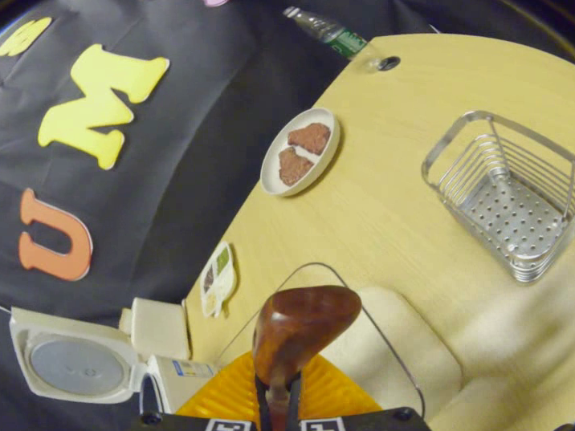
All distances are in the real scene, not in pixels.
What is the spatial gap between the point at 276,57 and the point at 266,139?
0.271 metres

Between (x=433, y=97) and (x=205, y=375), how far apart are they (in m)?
0.551

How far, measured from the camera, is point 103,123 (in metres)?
0.529

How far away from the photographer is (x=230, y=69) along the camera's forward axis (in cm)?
55.3

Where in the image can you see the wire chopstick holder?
(509, 194)

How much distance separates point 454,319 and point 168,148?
0.702 meters

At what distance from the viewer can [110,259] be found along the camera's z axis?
0.662m

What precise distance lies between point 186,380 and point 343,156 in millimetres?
443

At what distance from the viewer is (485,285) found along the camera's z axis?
6.47 inches

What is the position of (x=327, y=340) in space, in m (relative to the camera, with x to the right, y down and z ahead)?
(0.014, 0.046, 0.074)

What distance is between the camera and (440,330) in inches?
6.99

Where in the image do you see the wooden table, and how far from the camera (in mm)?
(401, 226), 266 mm

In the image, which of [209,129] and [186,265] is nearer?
[209,129]

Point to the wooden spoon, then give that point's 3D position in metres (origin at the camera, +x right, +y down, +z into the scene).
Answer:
(302, 326), at (0.005, 0.037, 0.070)

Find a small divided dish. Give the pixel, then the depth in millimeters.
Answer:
(218, 278), 559 millimeters

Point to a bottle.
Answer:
(332, 33)

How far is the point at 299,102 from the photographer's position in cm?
64.0

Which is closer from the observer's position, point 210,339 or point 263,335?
point 263,335

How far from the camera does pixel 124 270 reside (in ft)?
2.265

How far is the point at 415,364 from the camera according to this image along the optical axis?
16.1 centimetres

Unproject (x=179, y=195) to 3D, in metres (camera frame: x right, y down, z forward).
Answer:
(-0.295, -0.070, 0.665)

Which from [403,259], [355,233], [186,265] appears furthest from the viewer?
[186,265]
